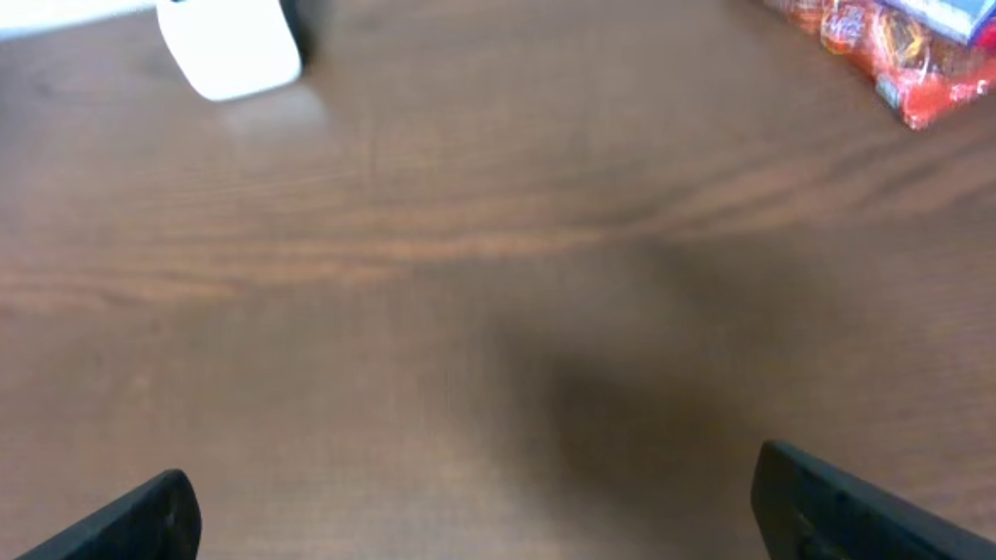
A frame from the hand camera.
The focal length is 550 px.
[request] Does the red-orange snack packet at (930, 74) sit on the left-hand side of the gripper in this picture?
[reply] No.
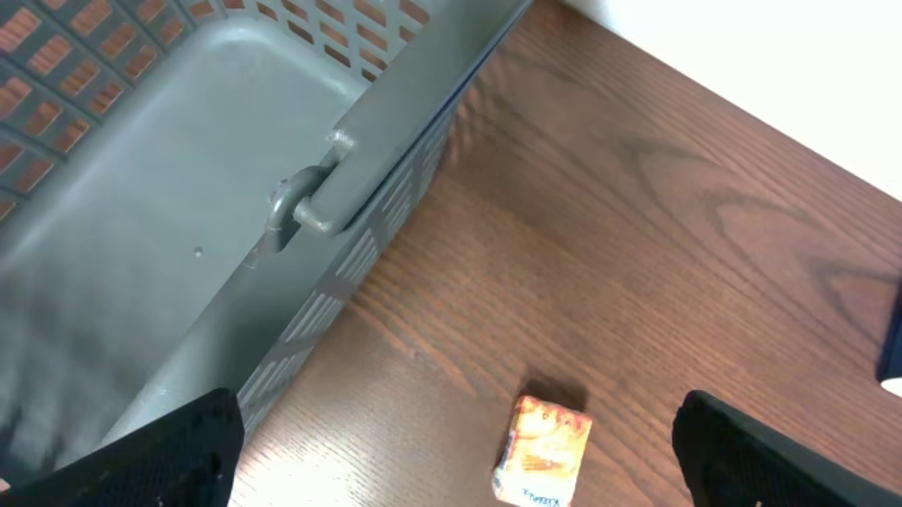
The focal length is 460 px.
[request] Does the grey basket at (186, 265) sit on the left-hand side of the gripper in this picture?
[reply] Yes.
